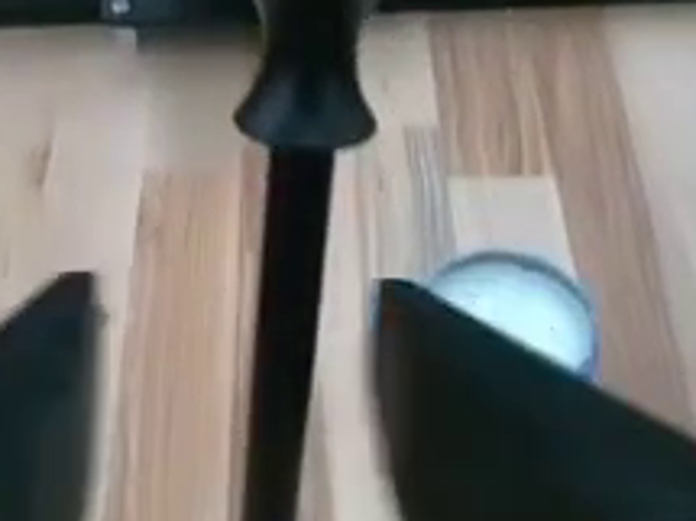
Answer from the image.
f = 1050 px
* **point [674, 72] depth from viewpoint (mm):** 496
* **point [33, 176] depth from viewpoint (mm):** 454
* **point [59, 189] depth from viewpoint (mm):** 451
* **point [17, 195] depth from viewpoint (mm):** 448
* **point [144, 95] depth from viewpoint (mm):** 483
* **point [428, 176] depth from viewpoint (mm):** 460
